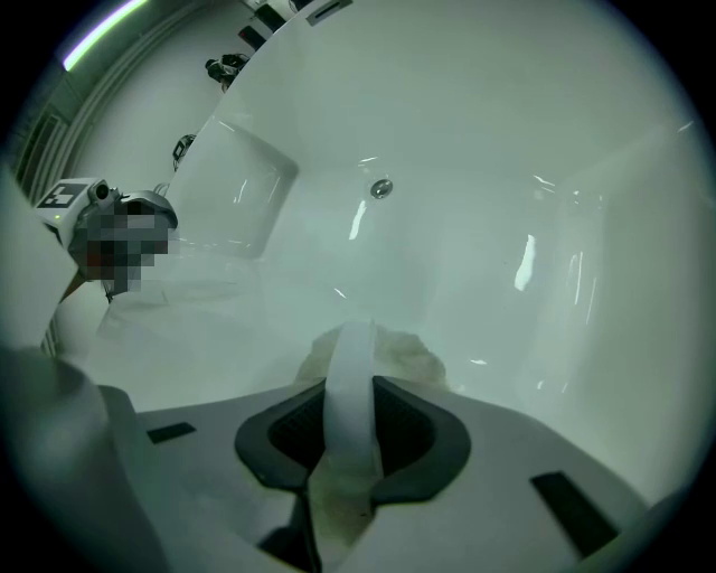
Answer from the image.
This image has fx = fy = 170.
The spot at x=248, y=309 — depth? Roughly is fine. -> 58 cm from the camera.
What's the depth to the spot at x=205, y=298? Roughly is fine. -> Roughly 56 cm from the viewpoint.
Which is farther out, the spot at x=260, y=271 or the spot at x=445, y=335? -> Farther: the spot at x=260, y=271
